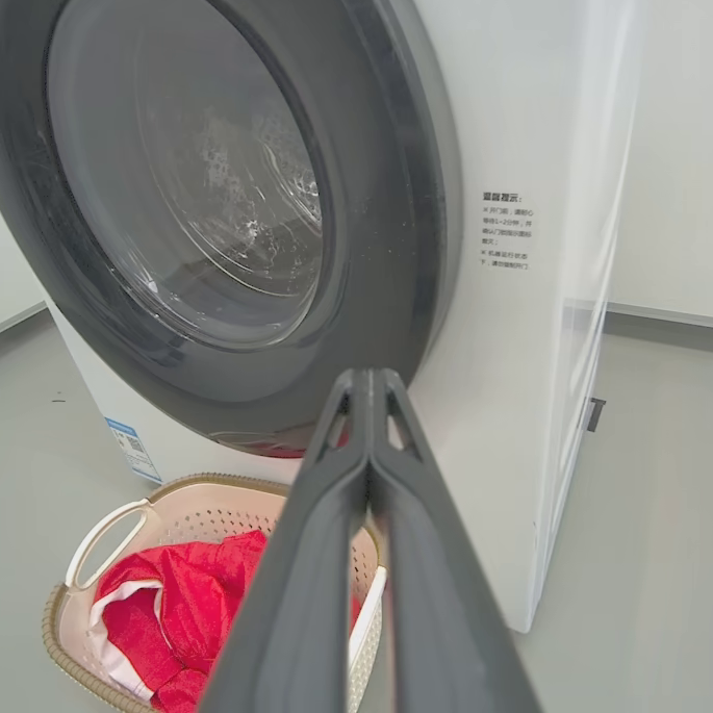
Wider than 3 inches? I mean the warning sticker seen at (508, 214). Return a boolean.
false
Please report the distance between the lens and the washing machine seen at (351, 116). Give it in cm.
Roughly 30.4 centimeters.
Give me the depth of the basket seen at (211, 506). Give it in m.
I'd say 0.651 meters.
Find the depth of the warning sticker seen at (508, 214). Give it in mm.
Estimated at 330 millimeters.
